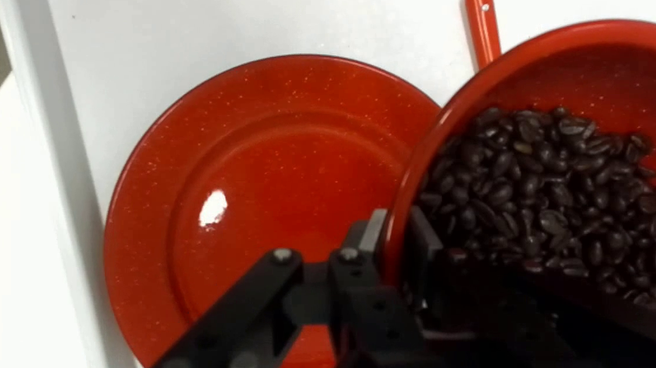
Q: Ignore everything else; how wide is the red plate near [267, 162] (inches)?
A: 5.0 in.
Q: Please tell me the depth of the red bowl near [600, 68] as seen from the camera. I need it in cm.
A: 15.3 cm.
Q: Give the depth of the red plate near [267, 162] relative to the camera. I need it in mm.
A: 289 mm.
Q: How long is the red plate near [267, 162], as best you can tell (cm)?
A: 22.2 cm.
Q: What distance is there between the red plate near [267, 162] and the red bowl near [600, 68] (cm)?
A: 19.1 cm.
